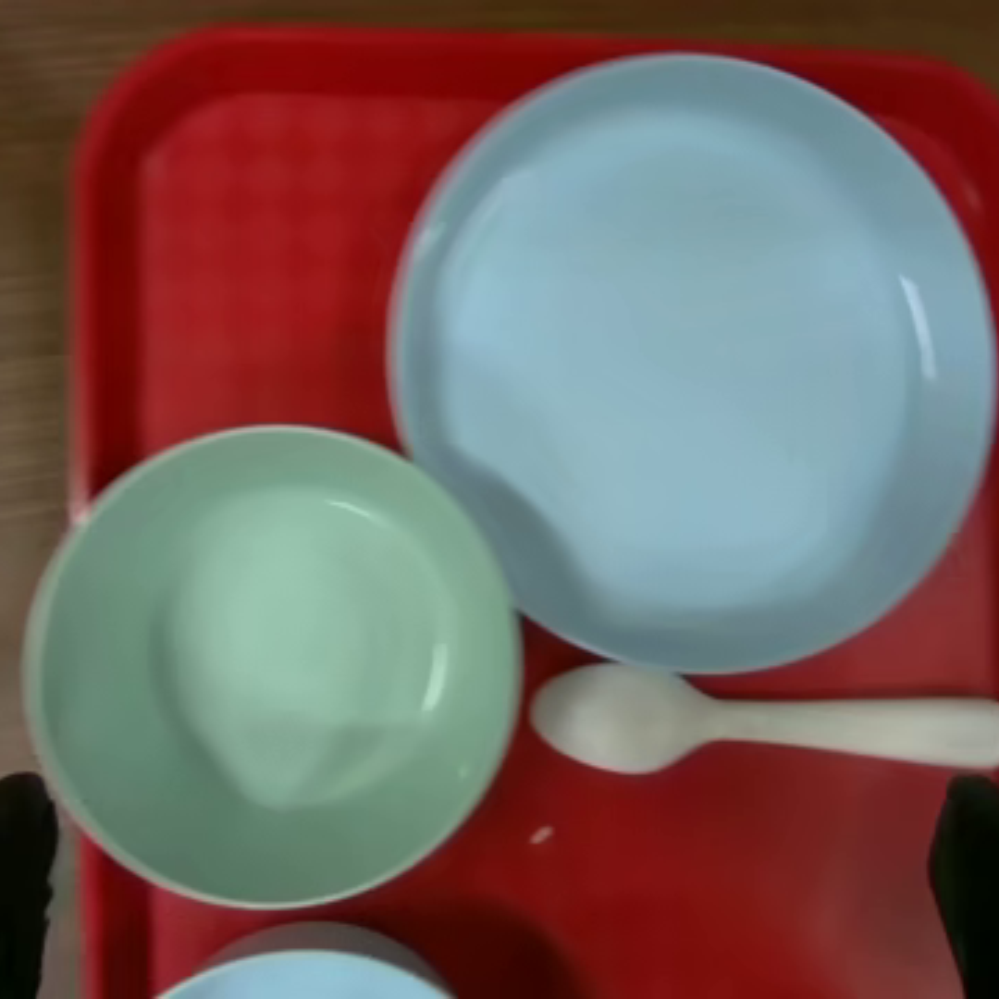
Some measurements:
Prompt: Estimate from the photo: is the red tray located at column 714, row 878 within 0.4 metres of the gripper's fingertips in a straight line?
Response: Yep.

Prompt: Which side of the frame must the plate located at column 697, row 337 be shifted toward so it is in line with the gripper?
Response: left

